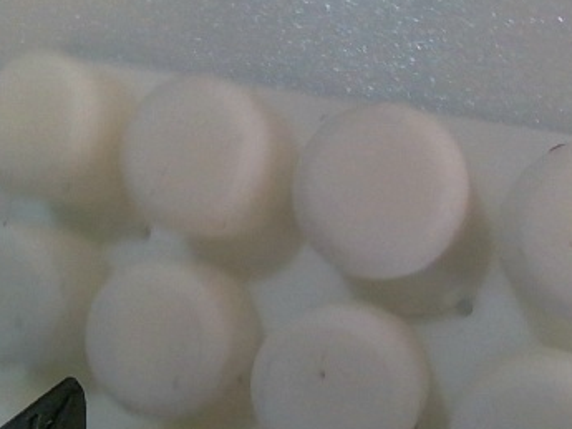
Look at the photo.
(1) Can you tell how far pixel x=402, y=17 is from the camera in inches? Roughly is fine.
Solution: roughly 5 inches
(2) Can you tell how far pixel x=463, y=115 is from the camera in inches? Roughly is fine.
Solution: roughly 5 inches
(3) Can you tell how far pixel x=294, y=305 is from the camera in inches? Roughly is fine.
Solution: roughly 4 inches
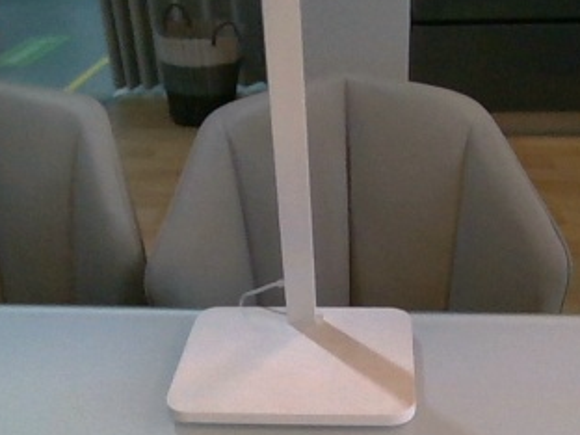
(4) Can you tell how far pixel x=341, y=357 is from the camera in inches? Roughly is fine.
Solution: roughly 28 inches
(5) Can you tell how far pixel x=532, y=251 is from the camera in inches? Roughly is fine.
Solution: roughly 34 inches
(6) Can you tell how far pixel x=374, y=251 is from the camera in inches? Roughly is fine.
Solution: roughly 38 inches
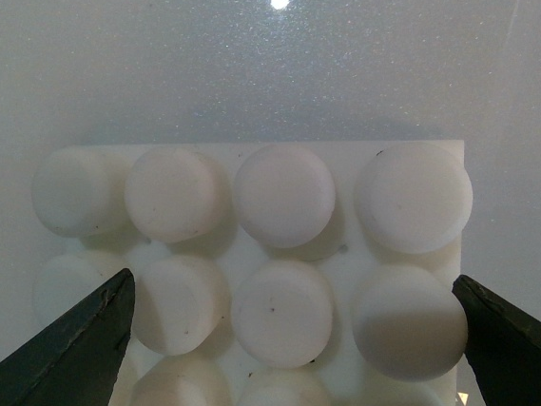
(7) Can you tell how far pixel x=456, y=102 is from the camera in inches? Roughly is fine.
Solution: roughly 5 inches
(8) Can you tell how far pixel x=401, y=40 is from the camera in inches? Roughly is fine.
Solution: roughly 5 inches
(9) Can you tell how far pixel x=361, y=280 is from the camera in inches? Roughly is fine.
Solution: roughly 4 inches
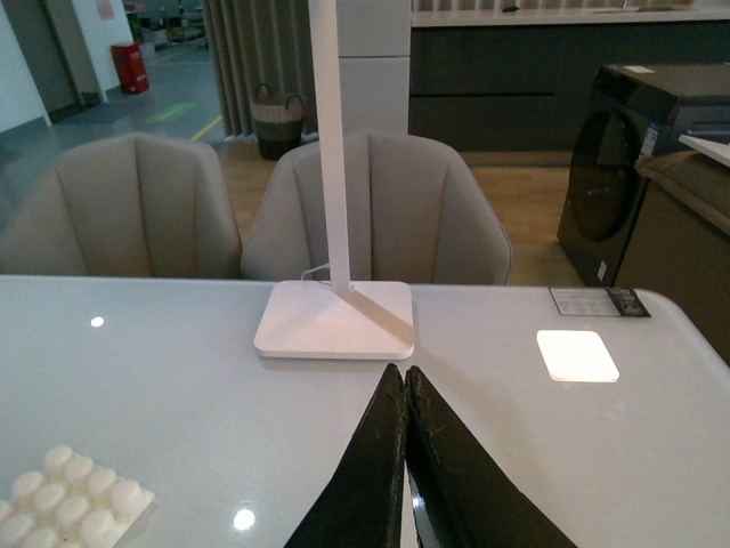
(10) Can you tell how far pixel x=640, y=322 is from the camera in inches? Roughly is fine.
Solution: roughly 27 inches
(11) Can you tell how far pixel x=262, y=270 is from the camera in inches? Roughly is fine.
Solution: roughly 34 inches
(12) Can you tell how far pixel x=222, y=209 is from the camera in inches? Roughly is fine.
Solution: roughly 35 inches
